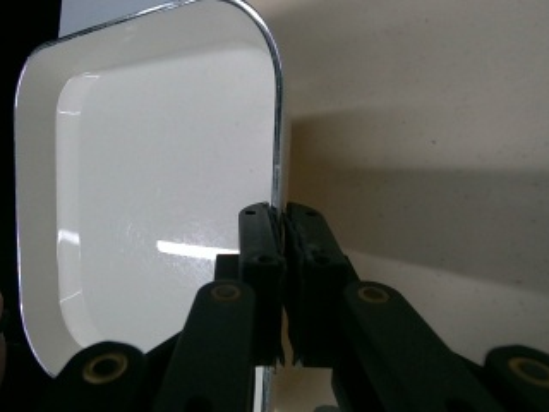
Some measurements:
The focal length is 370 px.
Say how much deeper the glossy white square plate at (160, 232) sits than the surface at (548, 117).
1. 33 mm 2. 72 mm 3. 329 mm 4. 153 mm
2
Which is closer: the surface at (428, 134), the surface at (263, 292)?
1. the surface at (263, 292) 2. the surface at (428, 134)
1
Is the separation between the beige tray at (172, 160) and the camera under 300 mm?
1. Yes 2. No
1
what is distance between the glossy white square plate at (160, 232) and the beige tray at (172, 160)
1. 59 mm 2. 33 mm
2
